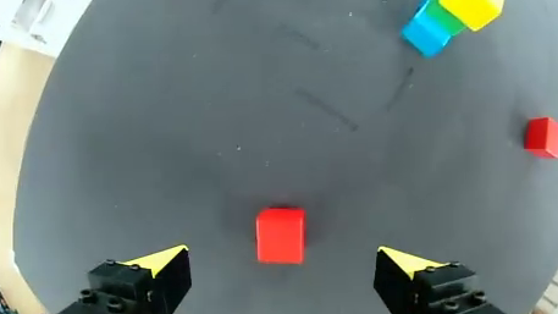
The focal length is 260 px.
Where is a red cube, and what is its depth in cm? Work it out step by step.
Position in the image: (280, 233)
Opposite edges: (255, 235), (304, 235)
Apparent span = 304 - 255 = 49 px
Real span: about 3.1 cm
Distance from the camera = focal length * real span / apparent span = 260 * 3.1 / 49 = 16.4 cm
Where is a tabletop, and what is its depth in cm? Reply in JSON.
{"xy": [246, 77], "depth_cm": 18.7}
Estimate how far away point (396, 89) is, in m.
0.176
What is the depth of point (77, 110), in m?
0.207
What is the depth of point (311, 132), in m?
0.183
